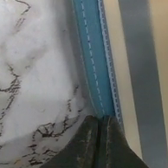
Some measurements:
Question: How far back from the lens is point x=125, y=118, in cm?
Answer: 15.4 cm.

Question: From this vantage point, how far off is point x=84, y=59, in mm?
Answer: 143 mm.

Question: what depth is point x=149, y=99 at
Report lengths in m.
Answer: 0.155 m.

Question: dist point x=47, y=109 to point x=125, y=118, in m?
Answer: 0.032 m.

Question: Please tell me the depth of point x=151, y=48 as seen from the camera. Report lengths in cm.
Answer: 15.1 cm.

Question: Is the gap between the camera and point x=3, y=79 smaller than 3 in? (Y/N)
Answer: N.

